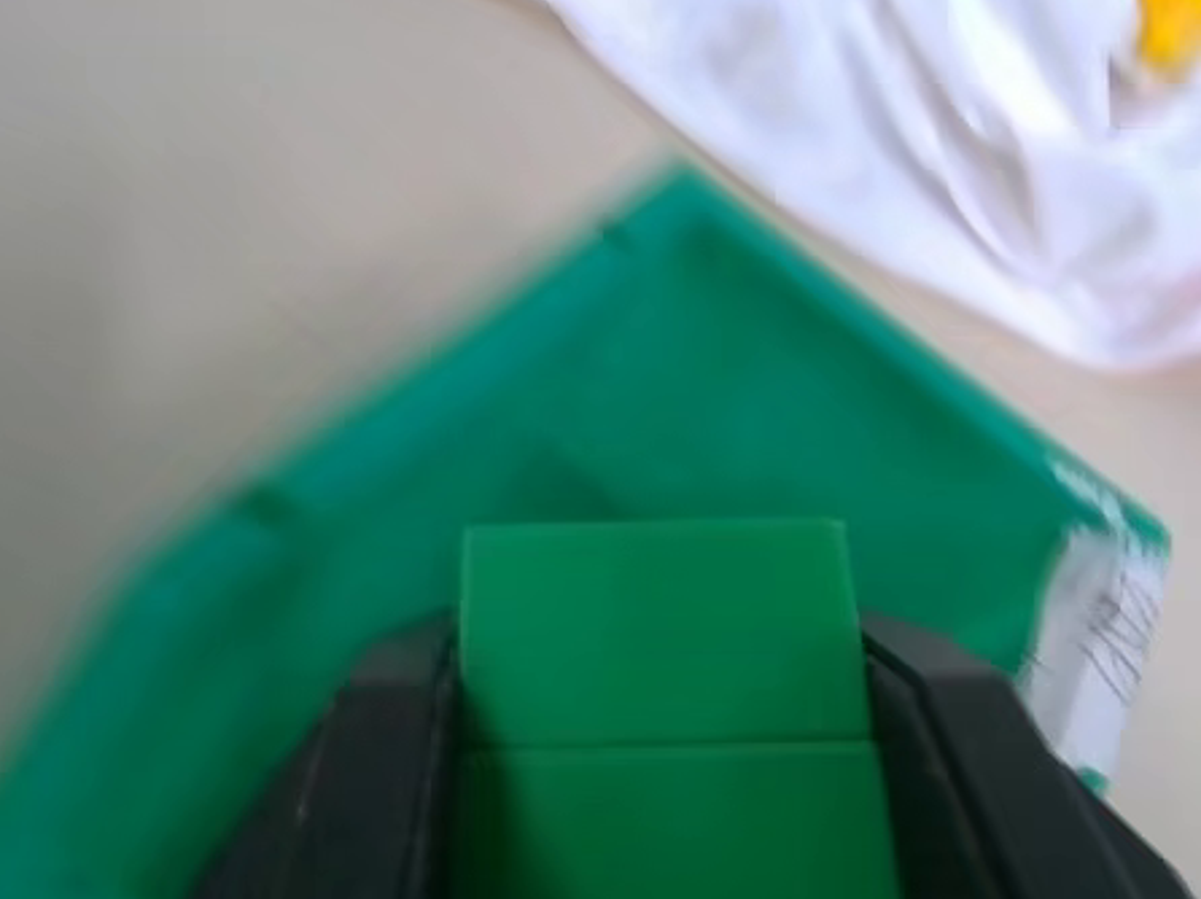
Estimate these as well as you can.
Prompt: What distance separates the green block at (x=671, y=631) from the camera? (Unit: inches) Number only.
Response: 3.3

